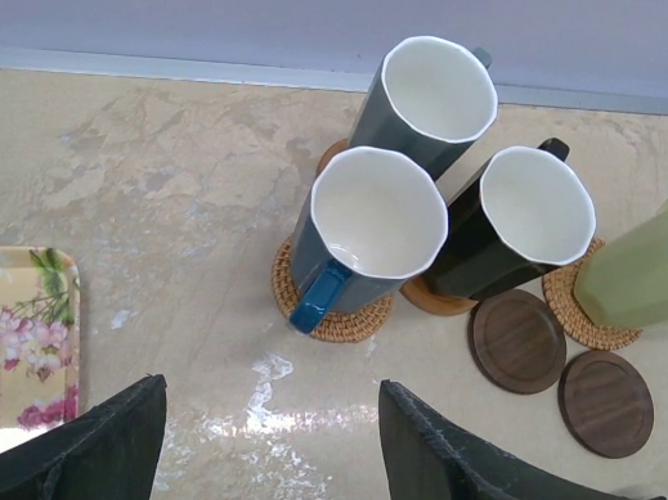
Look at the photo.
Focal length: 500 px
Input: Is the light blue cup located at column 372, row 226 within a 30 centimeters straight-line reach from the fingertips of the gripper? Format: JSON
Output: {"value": true}
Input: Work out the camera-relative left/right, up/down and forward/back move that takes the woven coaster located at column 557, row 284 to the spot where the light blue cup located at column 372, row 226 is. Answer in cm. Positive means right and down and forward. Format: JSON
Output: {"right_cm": -18.5, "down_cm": -2.8, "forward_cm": -13.9}
